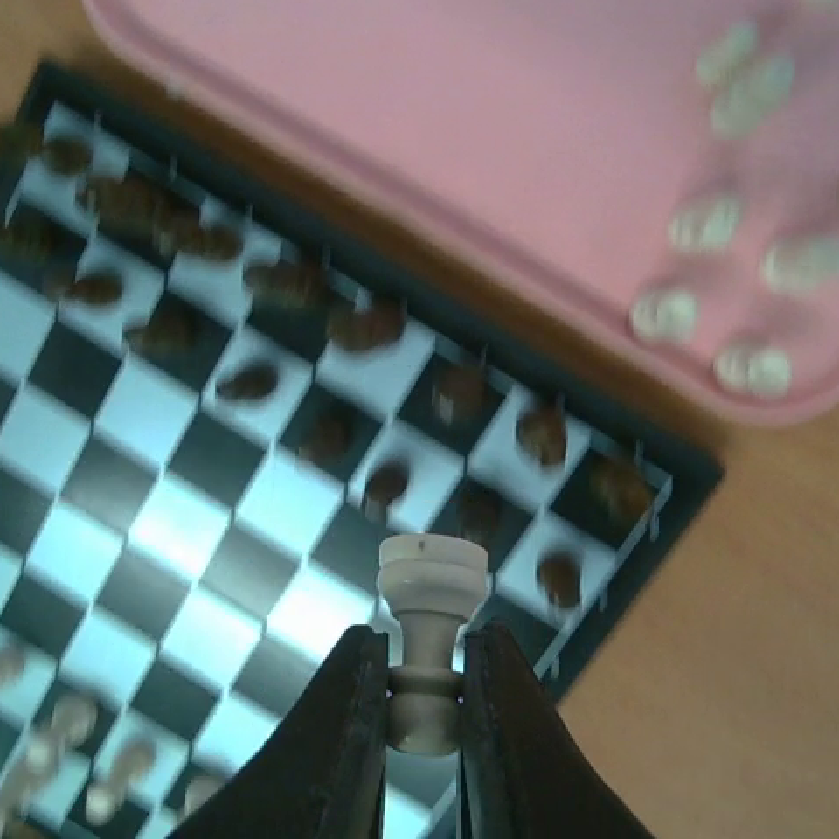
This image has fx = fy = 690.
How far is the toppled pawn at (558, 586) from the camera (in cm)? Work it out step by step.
Physical size ≈ 2.0 cm
Edge pixels: (558, 549), (558, 607)
Apparent size = 607 − 549 = 58 px
Distance = focal length × physical size ÷ apparent size = 690 × 2.0 ÷ 58 = 23.8 cm
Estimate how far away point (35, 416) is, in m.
0.259
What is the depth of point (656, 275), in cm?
23.9
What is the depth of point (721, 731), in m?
0.265
